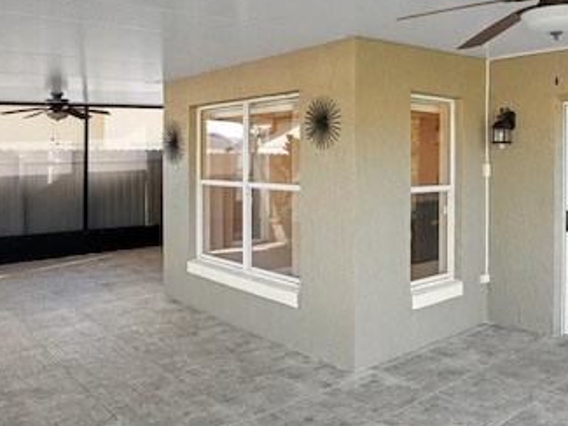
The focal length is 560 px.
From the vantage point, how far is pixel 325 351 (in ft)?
14.9

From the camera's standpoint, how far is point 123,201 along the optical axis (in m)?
10.8

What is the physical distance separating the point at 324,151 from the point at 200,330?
88.4 inches

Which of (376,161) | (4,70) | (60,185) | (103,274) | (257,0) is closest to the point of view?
(257,0)

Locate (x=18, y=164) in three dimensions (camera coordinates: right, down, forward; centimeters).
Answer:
(-421, -84, 994)

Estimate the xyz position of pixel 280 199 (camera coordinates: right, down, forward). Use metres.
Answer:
(-0.01, -0.13, 5.25)

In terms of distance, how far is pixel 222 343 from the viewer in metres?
5.20

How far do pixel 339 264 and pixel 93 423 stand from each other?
185cm

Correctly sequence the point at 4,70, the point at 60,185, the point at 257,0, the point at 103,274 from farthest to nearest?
the point at 60,185, the point at 103,274, the point at 4,70, the point at 257,0

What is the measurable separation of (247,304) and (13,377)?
1.84m

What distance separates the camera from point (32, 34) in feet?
14.1

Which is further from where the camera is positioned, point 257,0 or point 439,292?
point 439,292

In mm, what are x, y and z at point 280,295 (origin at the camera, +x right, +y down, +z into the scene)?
(2, 698, 4977)

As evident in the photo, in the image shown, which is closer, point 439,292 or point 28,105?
point 439,292

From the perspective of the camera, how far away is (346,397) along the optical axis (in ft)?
12.7

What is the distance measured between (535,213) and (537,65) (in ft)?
4.33

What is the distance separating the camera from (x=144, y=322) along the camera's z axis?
6.01m

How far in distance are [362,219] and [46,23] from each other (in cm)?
255

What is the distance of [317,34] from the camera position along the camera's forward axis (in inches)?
157

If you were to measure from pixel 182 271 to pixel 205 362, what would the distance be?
1969 mm

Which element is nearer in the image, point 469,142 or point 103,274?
point 469,142

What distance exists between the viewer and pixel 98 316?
20.7ft

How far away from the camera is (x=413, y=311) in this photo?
4.59 meters
